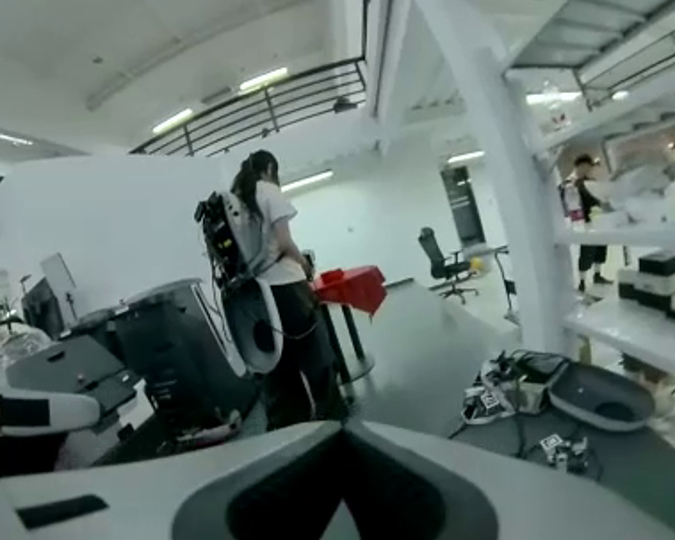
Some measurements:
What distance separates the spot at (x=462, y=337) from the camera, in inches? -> roughly 78.2 inches
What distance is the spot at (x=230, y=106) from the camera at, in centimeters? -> roughly 380.4 centimeters
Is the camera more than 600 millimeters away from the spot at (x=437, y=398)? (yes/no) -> yes
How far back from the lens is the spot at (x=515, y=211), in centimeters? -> roughly 116.0 centimeters
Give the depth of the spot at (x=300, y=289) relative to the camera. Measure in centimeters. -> roughly 129.3 centimeters
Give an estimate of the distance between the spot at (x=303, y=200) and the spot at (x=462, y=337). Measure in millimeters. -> roughly 3863 millimeters
